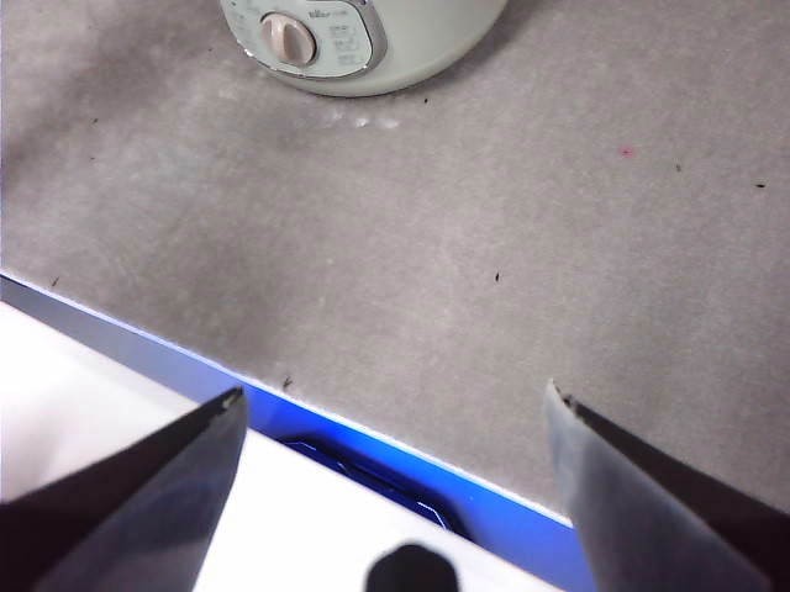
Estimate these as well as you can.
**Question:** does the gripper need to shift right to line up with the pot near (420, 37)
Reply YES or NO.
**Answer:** YES

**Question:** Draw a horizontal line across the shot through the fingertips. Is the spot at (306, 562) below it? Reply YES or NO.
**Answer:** YES

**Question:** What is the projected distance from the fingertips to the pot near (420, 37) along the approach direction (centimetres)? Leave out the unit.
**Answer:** 31.4

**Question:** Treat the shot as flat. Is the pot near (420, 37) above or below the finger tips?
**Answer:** above

